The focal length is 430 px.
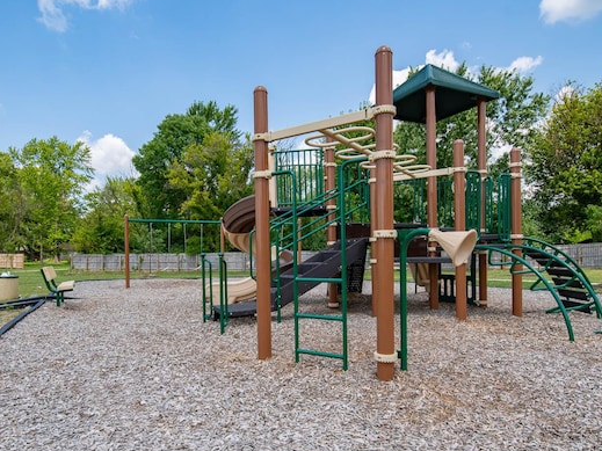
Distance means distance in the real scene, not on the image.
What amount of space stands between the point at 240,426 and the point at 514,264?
5273 mm

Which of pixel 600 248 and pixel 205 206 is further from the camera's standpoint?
pixel 205 206

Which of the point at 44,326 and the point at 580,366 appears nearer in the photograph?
the point at 580,366

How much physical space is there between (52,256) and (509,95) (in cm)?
4284

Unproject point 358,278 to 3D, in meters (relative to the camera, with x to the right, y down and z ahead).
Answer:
(1.18, 1.10, 8.82)

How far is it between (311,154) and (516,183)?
3525 millimetres

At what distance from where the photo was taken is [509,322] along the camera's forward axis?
6.15 m

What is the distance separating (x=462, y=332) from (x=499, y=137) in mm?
20692

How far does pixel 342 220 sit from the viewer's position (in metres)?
3.87

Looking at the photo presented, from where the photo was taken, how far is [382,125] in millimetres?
3566

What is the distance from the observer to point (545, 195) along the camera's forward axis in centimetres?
2749

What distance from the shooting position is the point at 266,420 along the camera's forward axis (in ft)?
9.26

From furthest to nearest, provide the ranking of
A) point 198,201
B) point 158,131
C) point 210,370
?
point 158,131, point 198,201, point 210,370

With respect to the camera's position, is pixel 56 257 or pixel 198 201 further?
pixel 56 257

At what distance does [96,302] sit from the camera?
9113 mm

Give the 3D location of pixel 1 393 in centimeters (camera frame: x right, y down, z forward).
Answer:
(-245, 137, 334)

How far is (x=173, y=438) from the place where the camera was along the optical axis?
2.56 m

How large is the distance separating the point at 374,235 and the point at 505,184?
4254mm

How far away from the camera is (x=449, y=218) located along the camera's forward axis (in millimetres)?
9210

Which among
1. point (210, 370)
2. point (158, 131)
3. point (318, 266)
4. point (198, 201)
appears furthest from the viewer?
point (158, 131)

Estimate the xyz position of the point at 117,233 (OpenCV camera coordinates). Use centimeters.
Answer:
(-1044, 46, 2368)

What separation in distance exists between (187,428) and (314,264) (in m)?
3.36

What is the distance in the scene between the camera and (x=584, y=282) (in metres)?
5.93
